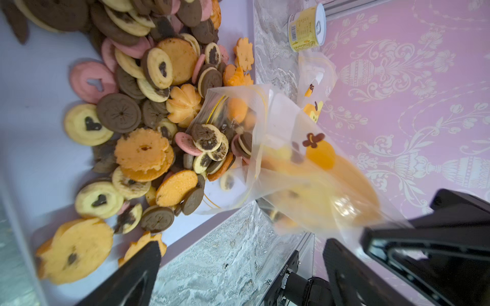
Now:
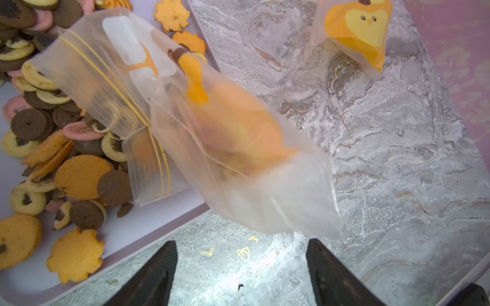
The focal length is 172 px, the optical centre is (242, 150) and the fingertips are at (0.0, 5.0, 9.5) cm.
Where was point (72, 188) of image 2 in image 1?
[164, 196]
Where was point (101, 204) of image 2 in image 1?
[174, 211]
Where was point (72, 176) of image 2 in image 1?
[172, 186]
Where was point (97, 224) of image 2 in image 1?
[164, 228]
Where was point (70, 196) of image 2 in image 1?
[160, 203]
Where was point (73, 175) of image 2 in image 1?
[173, 185]
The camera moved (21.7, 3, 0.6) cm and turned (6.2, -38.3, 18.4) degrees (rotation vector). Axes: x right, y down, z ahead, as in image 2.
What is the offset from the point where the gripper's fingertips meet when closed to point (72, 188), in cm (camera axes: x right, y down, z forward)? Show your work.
In image 1: (164, 196)
Lens distortion: small
With the camera's turn undone = (164, 196) rotated by (-6.2, 38.3, -18.4) degrees = (304, 219)
Disparity in x = 304 - 72 = 232 px
Pixels from centre = 304 - 242 = 62 px
Depth = (focal length * move right - pixels from centre * move ahead) / disparity = (172 * 21.7 - 62 * 0.6) / 232 = (3732.4 - 37.2) / 232 = 3695.2 / 232 = 15.9 cm
Right of the camera ~ -15.8 cm
Down from the camera ~ 3.3 cm
Offset = (right, down, depth) - fingertips = (-15.8, 3.3, 15.9) - (0.0, 5.0, 9.5) = (-15.8, -1.7, 6.4) cm
Between the fingers? no
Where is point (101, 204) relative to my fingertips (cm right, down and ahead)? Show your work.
In image 1: (174, 211)
Lens distortion: small
With the camera's turn undone = (174, 211) rotated by (-6.2, 38.3, -18.4) degrees = (319, 234)
Disparity in x = 319 - 101 = 218 px
Pixels from centre = 319 - 242 = 77 px
Depth = (focal length * move right - pixels from centre * move ahead) / disparity = (172 * 21.7 - 77 * 0.6) / 218 = (3732.4 - 46.2) / 218 = 3686.2 / 218 = 16.9 cm
Right of the camera ~ -13.9 cm
Down from the camera ~ 5.0 cm
Offset = (right, down, depth) - fingertips = (-13.9, 5.0, 16.9) - (0.0, 5.0, 9.5) = (-13.9, 0.0, 7.4) cm
Between the fingers? no
